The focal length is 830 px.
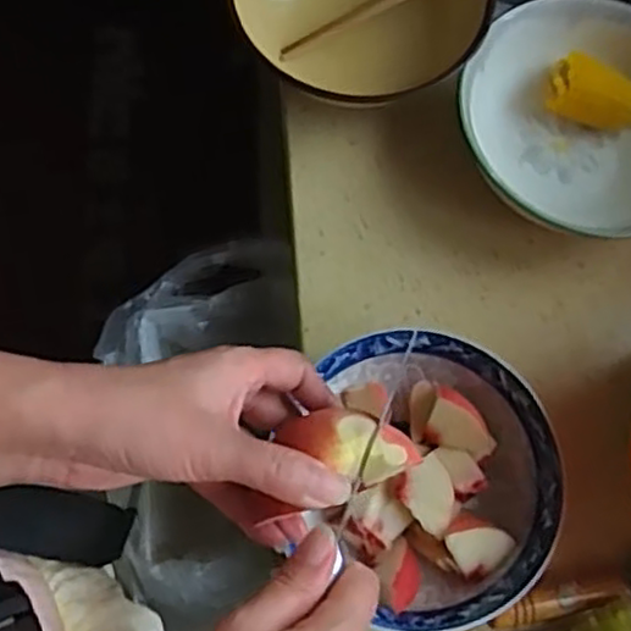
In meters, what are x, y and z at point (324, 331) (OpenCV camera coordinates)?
(0.006, 0.011, 0.561)

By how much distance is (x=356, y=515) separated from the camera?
1.586 feet

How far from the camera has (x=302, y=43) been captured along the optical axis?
1.926 ft

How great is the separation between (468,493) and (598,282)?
184 millimetres

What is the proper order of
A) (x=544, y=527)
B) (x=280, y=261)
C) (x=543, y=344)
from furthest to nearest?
(x=280, y=261) → (x=543, y=344) → (x=544, y=527)

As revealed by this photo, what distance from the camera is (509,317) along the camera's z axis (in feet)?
1.839

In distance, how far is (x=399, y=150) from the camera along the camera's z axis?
1.948ft

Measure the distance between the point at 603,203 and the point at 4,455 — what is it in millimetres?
429

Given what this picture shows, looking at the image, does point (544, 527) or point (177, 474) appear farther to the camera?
point (544, 527)

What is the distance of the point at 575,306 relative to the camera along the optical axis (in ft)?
1.845

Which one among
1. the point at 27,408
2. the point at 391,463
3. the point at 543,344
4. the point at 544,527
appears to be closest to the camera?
the point at 27,408

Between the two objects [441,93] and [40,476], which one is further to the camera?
[441,93]

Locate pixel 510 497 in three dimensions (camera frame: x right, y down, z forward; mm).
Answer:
(117, 109, 501)

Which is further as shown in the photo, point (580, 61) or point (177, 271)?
point (177, 271)

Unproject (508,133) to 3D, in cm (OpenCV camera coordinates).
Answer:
(13.8, -13.0, 59.0)

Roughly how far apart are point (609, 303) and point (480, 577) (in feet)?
0.682

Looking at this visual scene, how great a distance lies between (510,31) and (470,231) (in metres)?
0.140

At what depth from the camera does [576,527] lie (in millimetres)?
517

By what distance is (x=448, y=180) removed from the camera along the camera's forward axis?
585 millimetres

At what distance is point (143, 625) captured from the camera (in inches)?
17.46

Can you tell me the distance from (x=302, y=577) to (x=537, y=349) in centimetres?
27.1

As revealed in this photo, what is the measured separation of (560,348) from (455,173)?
14.1 centimetres

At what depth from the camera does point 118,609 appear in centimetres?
41.6
